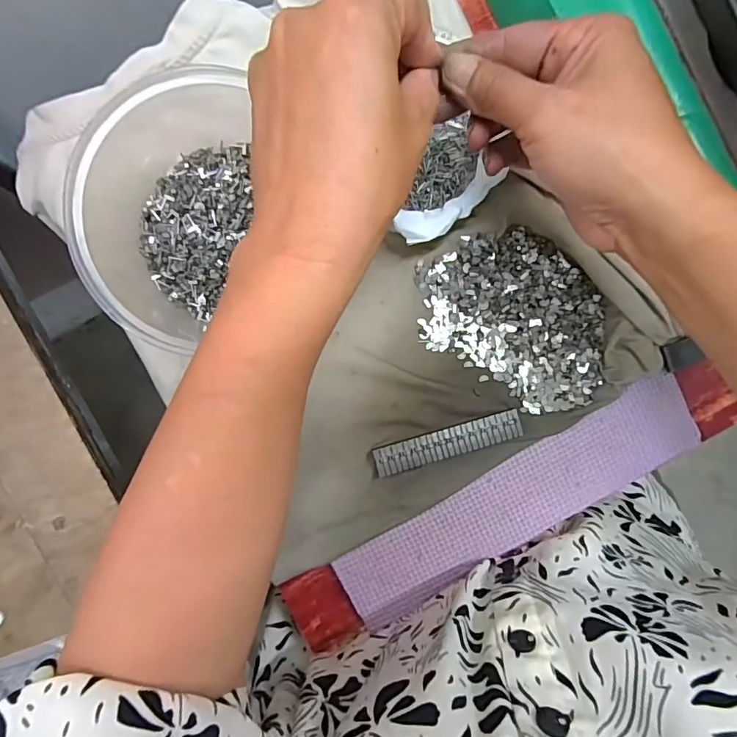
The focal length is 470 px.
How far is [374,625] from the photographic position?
12.49 inches

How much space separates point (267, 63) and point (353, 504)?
24.7 centimetres

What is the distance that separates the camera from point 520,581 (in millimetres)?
262

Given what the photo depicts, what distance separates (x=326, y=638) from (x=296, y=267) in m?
0.275

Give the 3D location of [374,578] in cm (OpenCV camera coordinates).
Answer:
(0.4, 14.2, 31.7)

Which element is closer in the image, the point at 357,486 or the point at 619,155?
the point at 619,155

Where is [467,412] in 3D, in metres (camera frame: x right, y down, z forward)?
(0.067, 0.030, 0.314)

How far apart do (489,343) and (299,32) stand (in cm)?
21.1

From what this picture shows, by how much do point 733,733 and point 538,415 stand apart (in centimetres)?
18.1

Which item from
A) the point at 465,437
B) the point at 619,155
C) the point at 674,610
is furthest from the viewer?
the point at 465,437

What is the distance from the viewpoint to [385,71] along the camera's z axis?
0.153 metres

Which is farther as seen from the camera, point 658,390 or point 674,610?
point 658,390

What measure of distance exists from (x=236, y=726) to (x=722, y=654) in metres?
0.201

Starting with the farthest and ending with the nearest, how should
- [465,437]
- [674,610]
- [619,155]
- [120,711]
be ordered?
[465,437], [674,610], [619,155], [120,711]

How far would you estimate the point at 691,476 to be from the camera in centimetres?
130.2

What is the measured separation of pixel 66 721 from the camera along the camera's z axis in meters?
0.145

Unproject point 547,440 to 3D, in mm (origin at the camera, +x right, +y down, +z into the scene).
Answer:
(123, 49, 321)

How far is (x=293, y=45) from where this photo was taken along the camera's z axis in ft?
0.508

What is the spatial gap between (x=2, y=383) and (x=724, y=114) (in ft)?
1.441

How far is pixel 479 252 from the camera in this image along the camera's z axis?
0.309 meters

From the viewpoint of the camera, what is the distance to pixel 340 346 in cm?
30.8

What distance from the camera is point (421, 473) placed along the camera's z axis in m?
0.310

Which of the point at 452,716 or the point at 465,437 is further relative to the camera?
the point at 465,437
